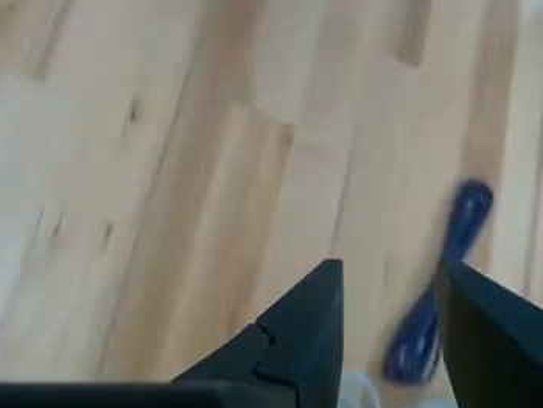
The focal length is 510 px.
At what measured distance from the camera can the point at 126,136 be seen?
328 mm

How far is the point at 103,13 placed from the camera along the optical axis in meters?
0.34

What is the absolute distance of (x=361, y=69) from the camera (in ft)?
1.24

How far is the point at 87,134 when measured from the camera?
322 millimetres

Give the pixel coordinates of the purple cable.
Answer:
(416, 340)

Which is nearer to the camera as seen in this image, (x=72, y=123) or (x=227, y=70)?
(x=72, y=123)

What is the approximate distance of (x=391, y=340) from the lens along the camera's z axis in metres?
0.35

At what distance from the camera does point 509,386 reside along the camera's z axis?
0.07 metres

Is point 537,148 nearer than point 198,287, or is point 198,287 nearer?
point 198,287

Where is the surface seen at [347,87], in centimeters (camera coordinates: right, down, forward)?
(5.8, -8.7, 37.2)

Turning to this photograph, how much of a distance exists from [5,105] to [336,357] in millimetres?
289

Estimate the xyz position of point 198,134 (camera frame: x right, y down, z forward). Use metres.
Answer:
(-0.046, -0.045, 0.339)

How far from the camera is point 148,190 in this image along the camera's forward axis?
0.33 meters

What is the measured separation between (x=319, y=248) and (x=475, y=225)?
128 mm

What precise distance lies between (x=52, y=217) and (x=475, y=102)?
1.052 feet

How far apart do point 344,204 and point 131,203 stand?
14.0 centimetres

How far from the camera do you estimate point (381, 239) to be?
0.36 meters

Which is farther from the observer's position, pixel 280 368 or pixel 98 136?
pixel 98 136
